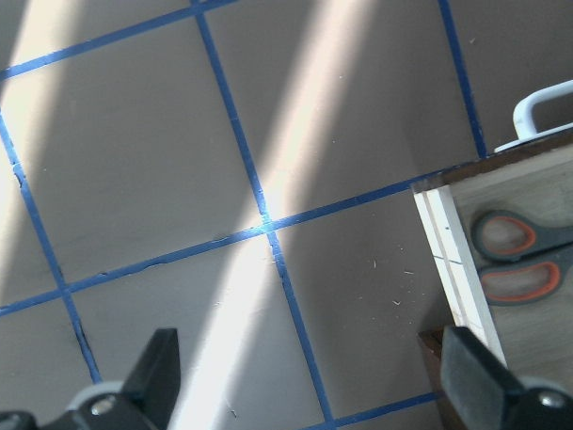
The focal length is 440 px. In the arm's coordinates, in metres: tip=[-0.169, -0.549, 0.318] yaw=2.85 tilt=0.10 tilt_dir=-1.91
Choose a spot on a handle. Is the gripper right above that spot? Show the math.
Handle: pixel (521, 117)
Going straight down, the gripper lands at: (295, 230)
Error right in the image: about 0.163 m
Error up in the image: about 0.098 m
Image right, in the arm's axes = (cos(yaw), sin(yaw)) = (cos(2.85), sin(2.85)) = (-0.958, 0.287)
Image up, in the arm's axes = (-sin(yaw), cos(yaw)) = (-0.287, -0.958)
Move = error right * image right + error up * image up = 0.163 * (-0.958, 0.287) + 0.098 * (-0.287, -0.958) = (-0.184, -0.047) m
New position = tip + move = (-0.169, -0.549) + (-0.184, -0.047) = (-0.353, -0.596) m
Length of the move = sqrt((-0.184)^2 + (-0.047)^2) = 0.190 m
Lined up (within 0.02 m)? 0.190 >= 0.02, so no
